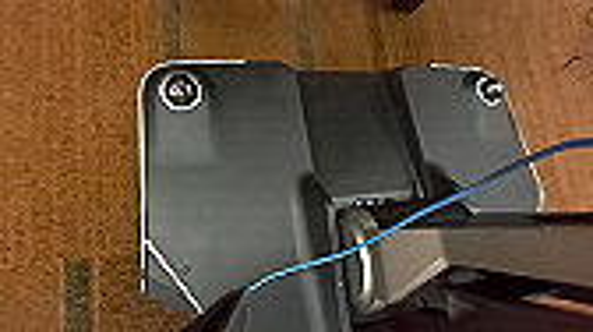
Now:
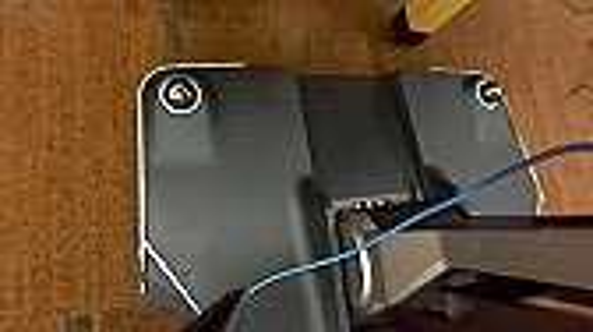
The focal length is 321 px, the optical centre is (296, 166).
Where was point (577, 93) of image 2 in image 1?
[572, 64]
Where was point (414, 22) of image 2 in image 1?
out of view
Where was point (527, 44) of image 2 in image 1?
[524, 15]
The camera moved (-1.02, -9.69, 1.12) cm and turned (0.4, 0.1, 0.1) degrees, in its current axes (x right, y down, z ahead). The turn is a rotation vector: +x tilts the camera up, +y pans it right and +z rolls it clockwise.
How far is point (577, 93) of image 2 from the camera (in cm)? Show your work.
Same point in image 1: (572, 64)
Lens distortion: small
With the camera's turn undone = (572, 64) rotated by (-0.4, -0.1, -0.1) degrees = (570, 66)
Shift in y = 66 − 93 = -27 px
Pixels from centre = 66 − 166 = -100 px
Depth = (focal length × move down − pixels from centre × move ahead) ÷ shift = (321 × (-9.69) − (-100) × 1.12) ÷ (-27) = (-3110.49 − (-112)) ÷ (-27) = -2998.49 ÷ (-27) = 111.1 cm
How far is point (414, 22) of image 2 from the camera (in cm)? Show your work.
Same point in image 1: out of view, so can't triangulate
Depth by eye ≈ 84.9 cm
